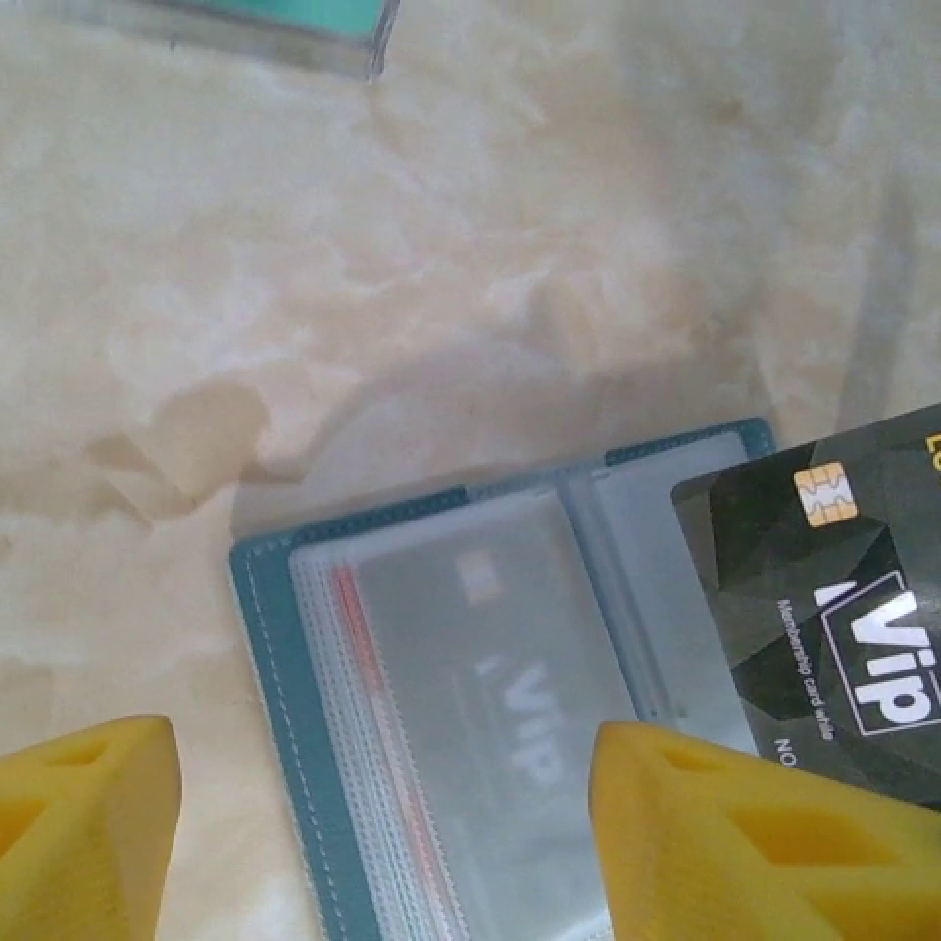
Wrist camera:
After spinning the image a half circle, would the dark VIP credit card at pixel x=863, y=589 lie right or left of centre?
left
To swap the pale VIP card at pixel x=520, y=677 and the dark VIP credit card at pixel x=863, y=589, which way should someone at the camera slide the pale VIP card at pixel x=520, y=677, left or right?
right
